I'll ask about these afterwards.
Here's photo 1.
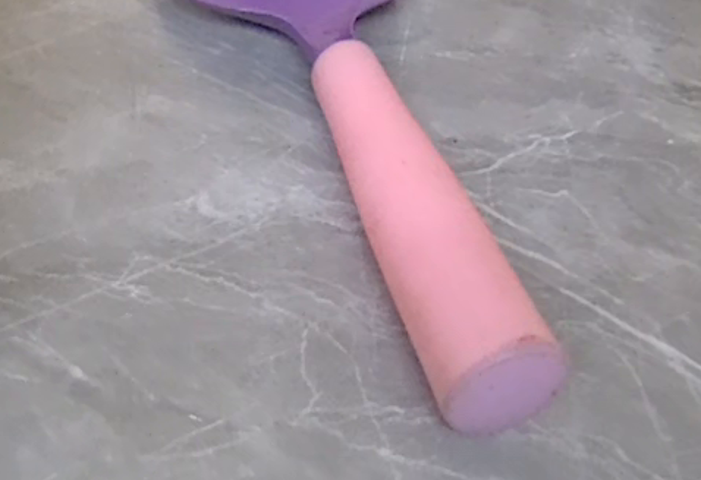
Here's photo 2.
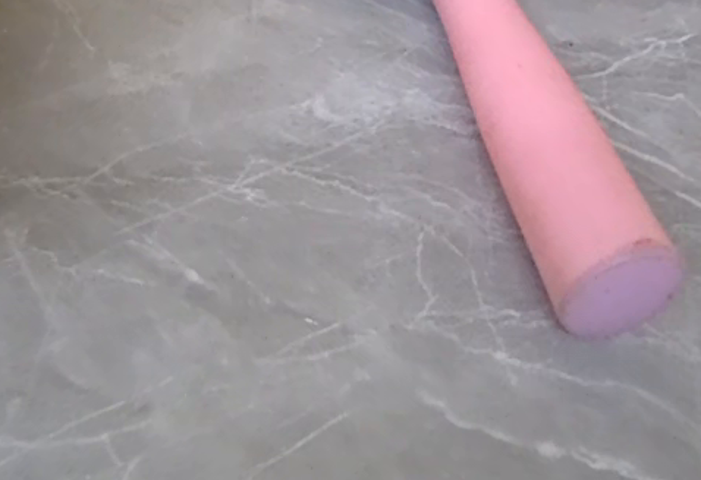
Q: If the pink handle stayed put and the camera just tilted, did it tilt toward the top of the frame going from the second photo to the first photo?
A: yes
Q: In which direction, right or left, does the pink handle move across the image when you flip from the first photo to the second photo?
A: right
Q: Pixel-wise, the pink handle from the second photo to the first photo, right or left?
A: left
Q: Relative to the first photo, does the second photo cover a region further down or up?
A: down
